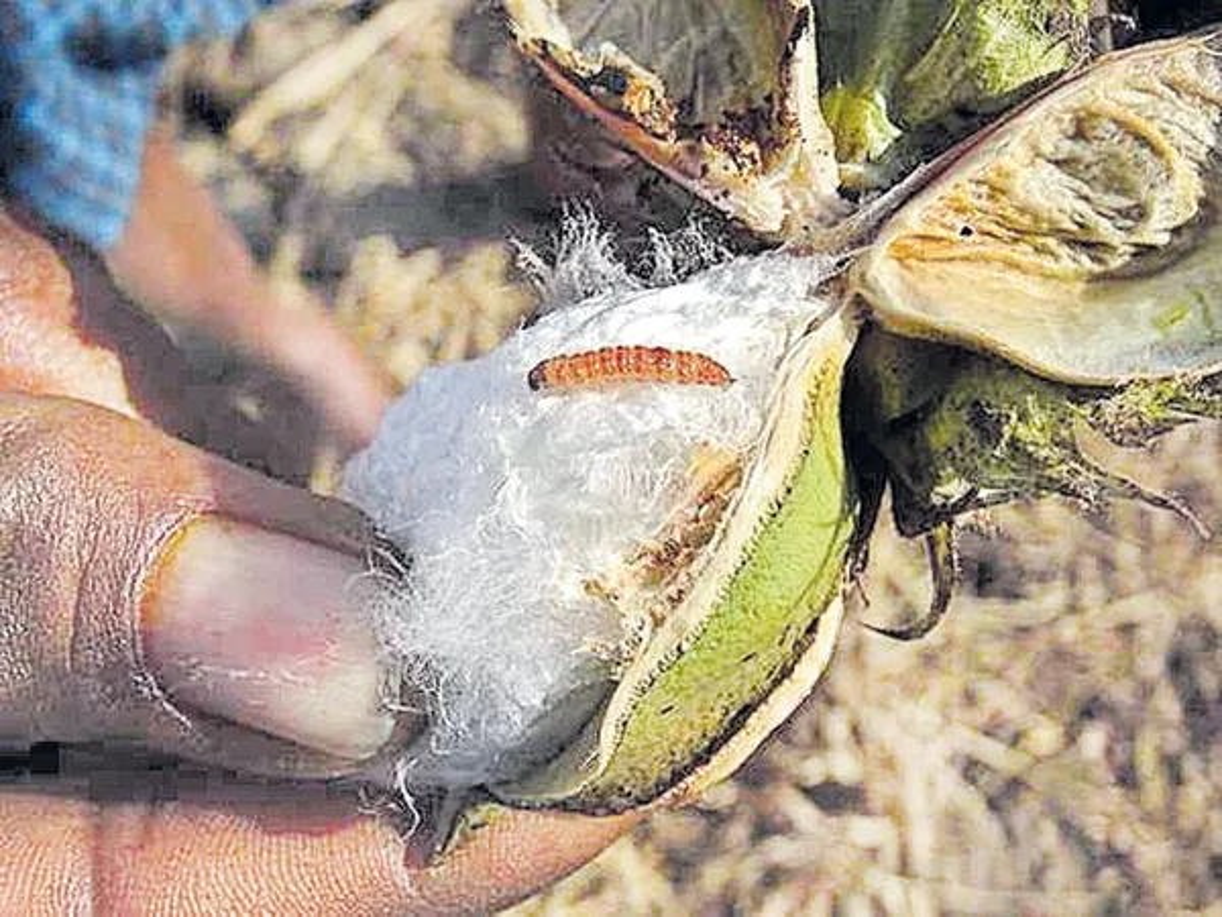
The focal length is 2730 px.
Physically, the segmented larva body at column 626, row 369 is about twelve millimetres in length.
The estimated width of the segmented larva body at column 626, row 369 is two millimetres.
The depth of the segmented larva body at column 626, row 369 is one hundred seventy-five millimetres.
